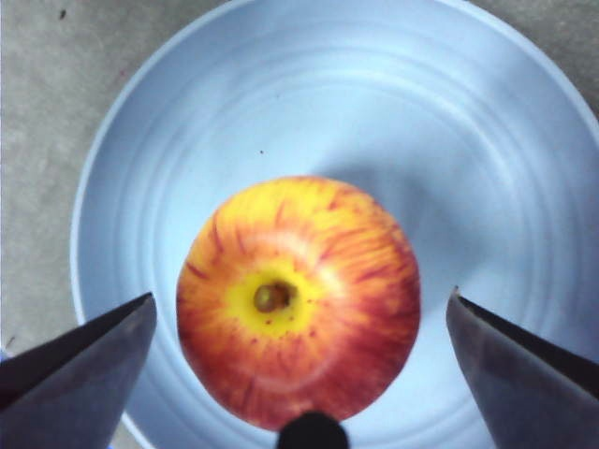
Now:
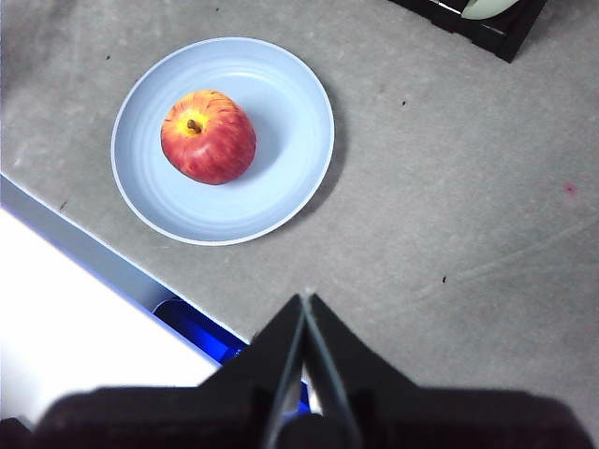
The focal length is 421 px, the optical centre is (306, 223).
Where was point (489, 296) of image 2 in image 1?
out of view
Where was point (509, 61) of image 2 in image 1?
out of view
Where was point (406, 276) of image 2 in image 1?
out of view
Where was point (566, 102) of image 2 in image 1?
out of view
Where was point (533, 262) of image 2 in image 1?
out of view
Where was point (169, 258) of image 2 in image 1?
out of view
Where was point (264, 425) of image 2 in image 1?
on the gripper
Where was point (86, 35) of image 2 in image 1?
out of view
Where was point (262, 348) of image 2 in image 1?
on the gripper
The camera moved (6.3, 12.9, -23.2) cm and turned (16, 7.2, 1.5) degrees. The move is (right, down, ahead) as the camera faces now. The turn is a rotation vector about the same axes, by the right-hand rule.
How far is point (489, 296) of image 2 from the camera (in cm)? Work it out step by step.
Match in image 1: out of view, so can't triangulate
Estimated depth ≈ 33.8 cm
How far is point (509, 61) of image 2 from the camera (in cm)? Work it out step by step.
Match in image 1: out of view, so can't triangulate
Estimated depth ≈ 38.5 cm
